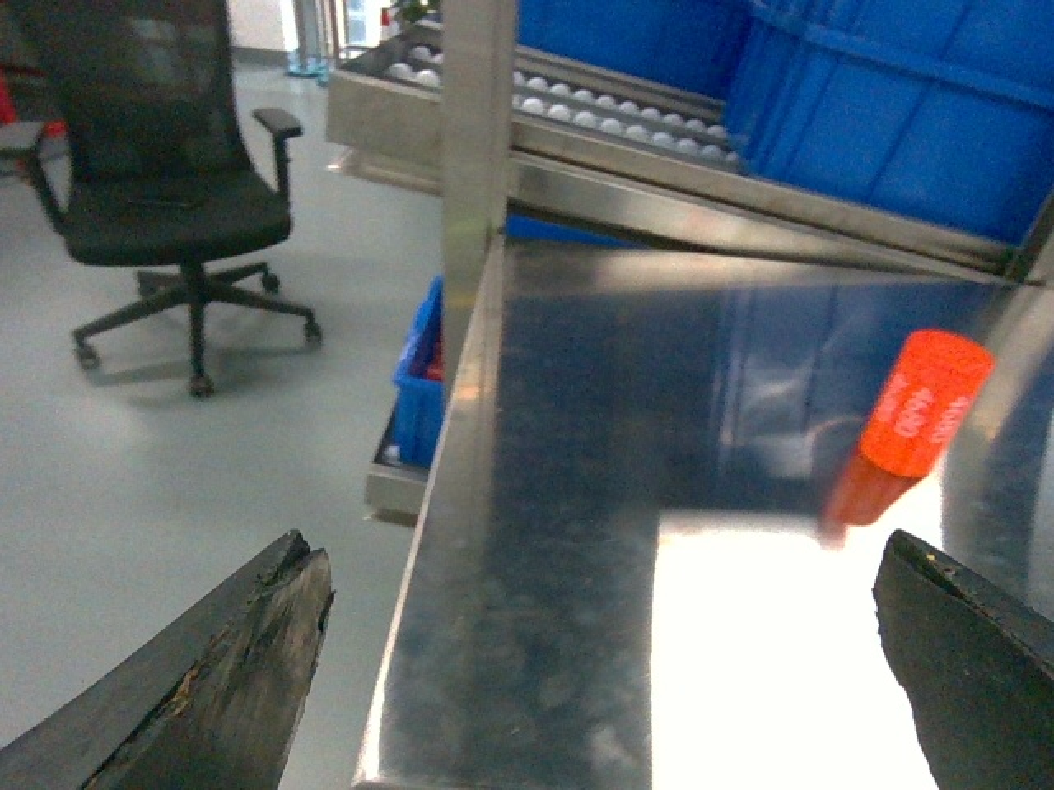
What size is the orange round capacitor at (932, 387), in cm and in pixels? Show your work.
Physical size ≈ 9.2 cm
Endpoints: (891, 471), (959, 335)
Size in pixels = √((959 - 891)² + (471 - 335)²) = 152 px
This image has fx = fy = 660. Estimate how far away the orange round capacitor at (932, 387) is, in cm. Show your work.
Depth = focal length · physical size / size in pixels = 660 · 9.2 / 152 = 39.9 cm
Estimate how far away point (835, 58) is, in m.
0.67
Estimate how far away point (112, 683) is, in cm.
6.9
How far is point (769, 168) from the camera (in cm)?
75.6
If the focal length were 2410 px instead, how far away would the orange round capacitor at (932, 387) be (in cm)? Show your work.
Depth = focal length · physical size / size in pixels = 2410 · 9.2 / 152 = 145.9 cm
